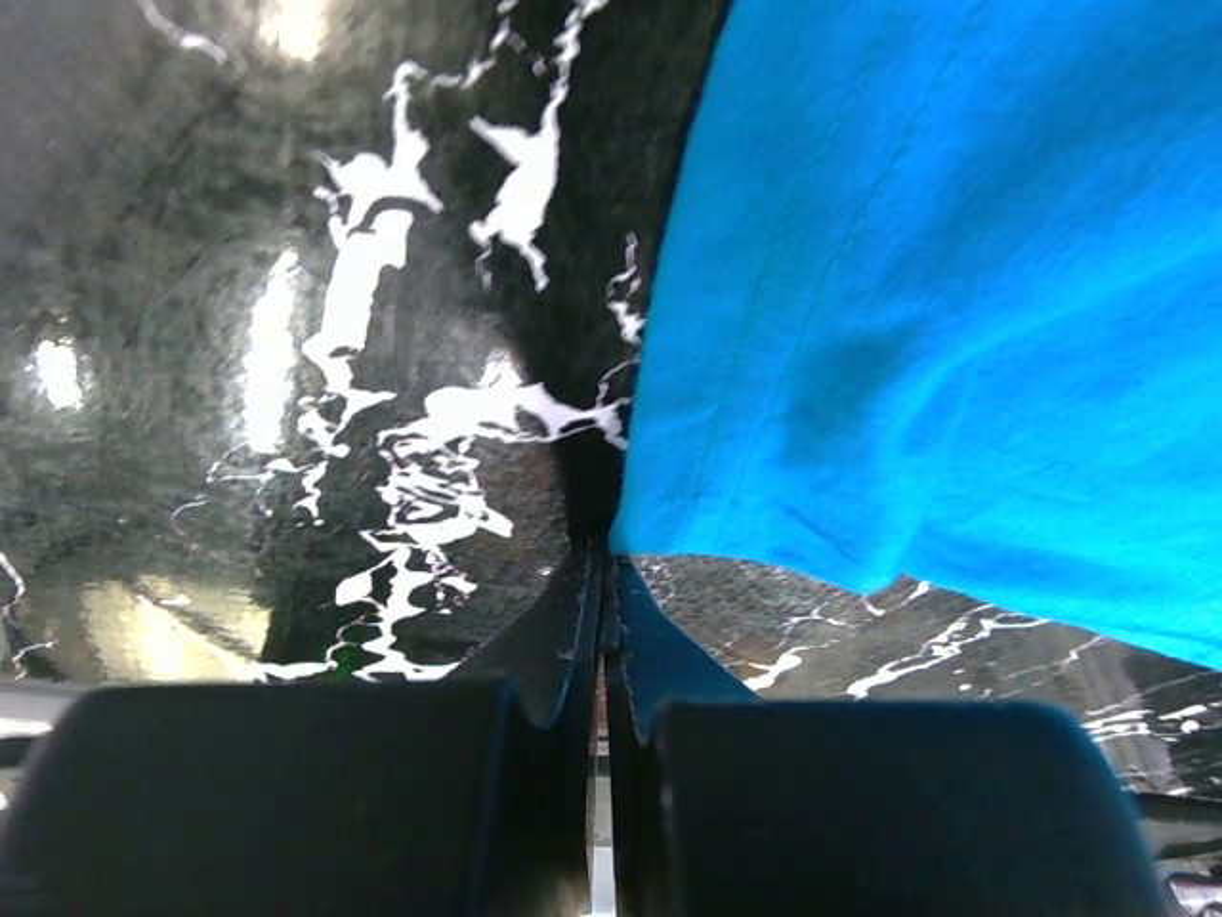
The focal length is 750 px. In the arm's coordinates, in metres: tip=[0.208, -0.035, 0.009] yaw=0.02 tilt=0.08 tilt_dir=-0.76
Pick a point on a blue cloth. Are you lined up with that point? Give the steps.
Blue cloth: at (936, 339)
Where the gripper would land: (603, 553)
Error right in the picture: about 0.038 m
Error up in the picture: about 0.070 m
Picture right, in the arm's axes = (cos(yaw), sin(yaw)) = (cos(0.02), sin(0.02)) = (1.000, 0.020)
Picture up, in the arm's axes = (-sin(yaw), cos(yaw)) = (-0.020, 1.000)
Move = error right * picture right + error up * picture up = 0.038 * (1.000, 0.020) + 0.070 * (-0.020, 1.000) = (0.037, 0.071) m
Target = tip + move = (0.208, -0.035) + (0.037, 0.071) = (0.245, 0.036) m
Length of the move = sqrt(0.037^2 + 0.071^2) = 0.080 m
Lined up (within 0.02 m)? 0.080 >= 0.02, so no
